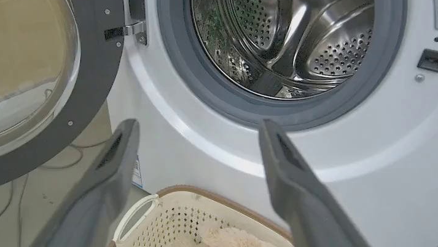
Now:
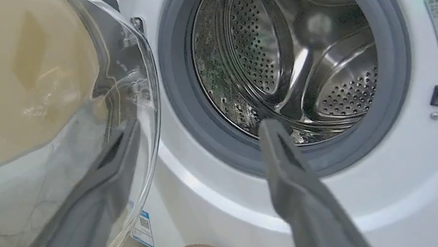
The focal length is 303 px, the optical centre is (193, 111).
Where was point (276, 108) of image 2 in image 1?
[268, 63]
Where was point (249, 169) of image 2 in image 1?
[238, 118]
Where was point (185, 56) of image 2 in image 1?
[184, 1]
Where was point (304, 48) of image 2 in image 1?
[303, 5]
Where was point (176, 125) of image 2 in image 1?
[170, 72]
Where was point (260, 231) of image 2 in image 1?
[242, 175]
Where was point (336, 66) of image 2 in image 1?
[332, 25]
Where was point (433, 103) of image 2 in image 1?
[419, 65]
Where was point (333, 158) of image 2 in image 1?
[316, 113]
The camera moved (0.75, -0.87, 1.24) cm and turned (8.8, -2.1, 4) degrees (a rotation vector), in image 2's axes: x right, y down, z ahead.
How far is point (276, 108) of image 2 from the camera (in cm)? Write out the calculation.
Same point in image 1: (268, 63)
Lens distortion: small
Without the rotation = (268, 63) rotated by (-8.8, 2.1, -4) degrees = (277, 104)
Parallax in y = 104 - 108 = -4 px, too small to triangulate
Depth by eye ~ 82.1 cm
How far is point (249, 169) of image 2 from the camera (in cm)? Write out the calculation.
Same point in image 1: (238, 118)
Lens distortion: small
Without the rotation = (238, 118) rotated by (-8.8, 2.1, -4) degrees = (252, 162)
Parallax in y = 162 - 169 = -7 px, too small to triangulate
Depth by eye ~ 47.4 cm
